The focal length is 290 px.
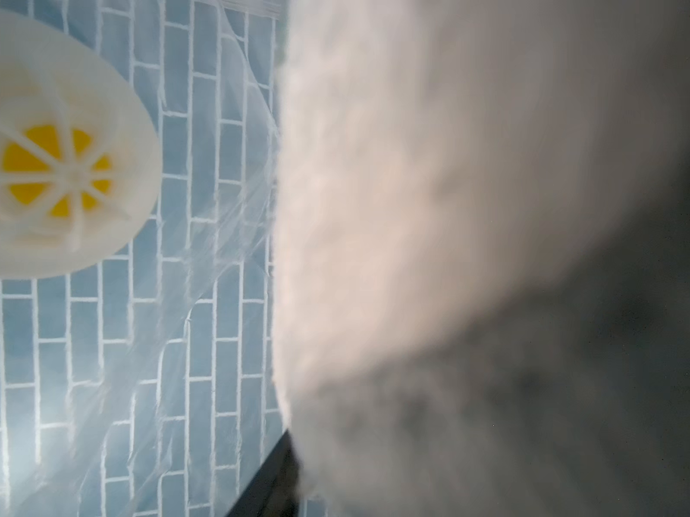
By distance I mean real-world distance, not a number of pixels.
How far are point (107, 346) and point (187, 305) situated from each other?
0.135 meters

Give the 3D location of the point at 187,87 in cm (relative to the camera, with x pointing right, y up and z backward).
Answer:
(-26.3, 26.8, -51.7)

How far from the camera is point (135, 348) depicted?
0.524 metres

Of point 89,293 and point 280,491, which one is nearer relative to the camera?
point 280,491

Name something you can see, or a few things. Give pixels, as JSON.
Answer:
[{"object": "fluffy blanket", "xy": [393, 201]}]

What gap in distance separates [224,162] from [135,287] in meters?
0.250

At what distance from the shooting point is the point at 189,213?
1.742 ft

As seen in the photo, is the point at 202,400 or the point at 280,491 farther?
the point at 202,400

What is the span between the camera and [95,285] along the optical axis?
504 millimetres

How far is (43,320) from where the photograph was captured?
0.491 metres

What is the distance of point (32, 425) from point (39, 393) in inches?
1.85

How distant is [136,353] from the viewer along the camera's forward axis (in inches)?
20.65

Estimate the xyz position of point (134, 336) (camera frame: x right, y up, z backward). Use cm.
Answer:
(-36.2, -12.7, -52.3)

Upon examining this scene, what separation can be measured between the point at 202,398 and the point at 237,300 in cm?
17.8

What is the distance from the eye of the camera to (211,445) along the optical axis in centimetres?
55.1

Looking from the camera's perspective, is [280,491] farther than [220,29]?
No

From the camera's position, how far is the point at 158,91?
50.6cm

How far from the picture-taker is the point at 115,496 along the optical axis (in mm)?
521
